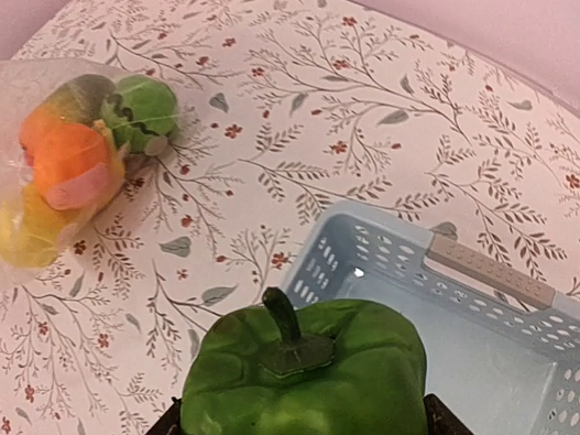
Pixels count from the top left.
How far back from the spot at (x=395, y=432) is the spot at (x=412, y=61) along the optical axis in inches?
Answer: 11.3 inches
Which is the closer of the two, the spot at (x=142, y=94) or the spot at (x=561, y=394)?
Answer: the spot at (x=561, y=394)
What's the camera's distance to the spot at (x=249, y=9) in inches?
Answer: 17.4 inches
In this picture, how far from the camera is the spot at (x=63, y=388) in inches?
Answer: 11.6 inches
